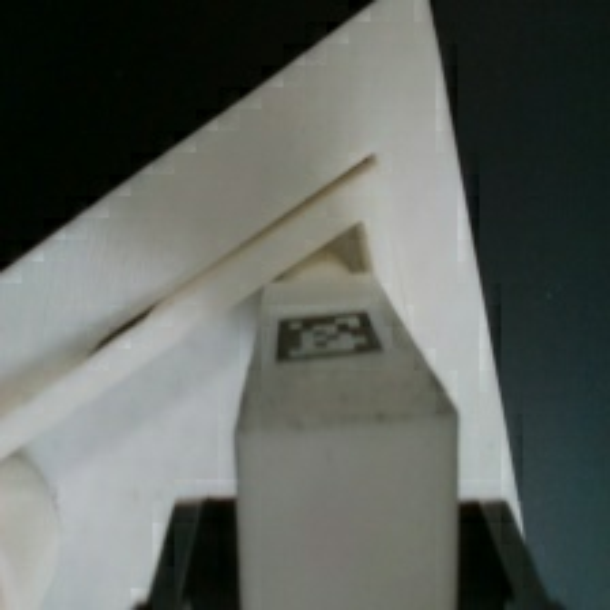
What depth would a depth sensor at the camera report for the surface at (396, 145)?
Approx. 11.2 centimeters
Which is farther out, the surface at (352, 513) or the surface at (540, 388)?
The surface at (540, 388)
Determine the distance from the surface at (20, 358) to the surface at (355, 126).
Approx. 9.9 centimeters
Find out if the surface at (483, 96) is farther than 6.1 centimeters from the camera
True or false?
True
